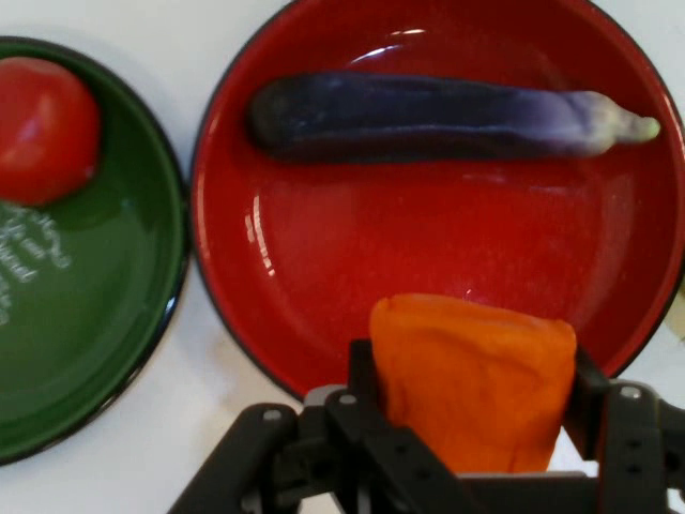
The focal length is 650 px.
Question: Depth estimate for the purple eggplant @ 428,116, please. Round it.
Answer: 0.33 m.

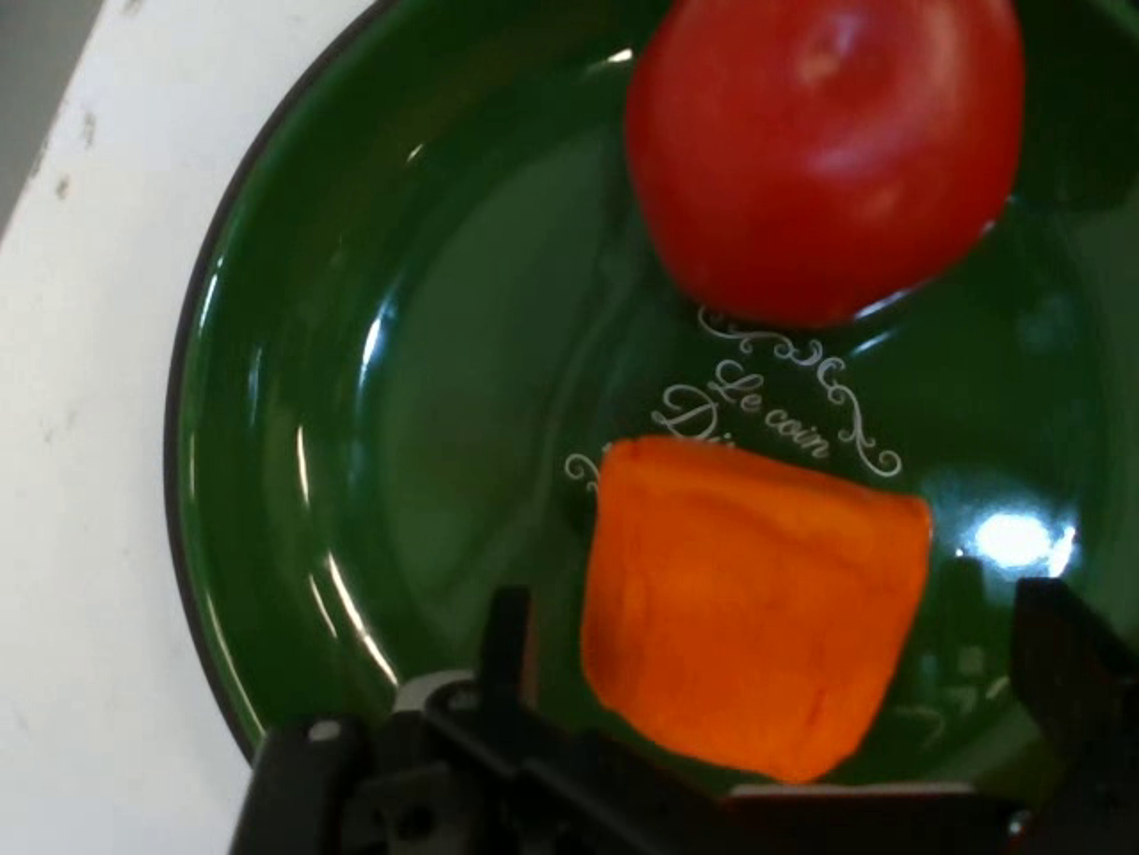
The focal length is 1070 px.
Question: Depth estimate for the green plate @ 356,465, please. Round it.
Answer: 0.25 m.

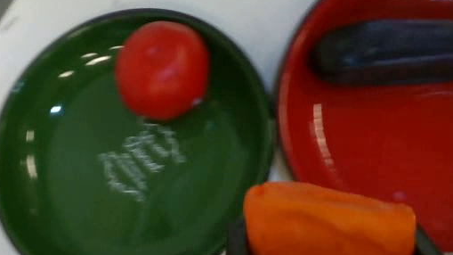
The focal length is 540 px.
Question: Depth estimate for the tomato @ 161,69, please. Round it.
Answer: 0.38 m.

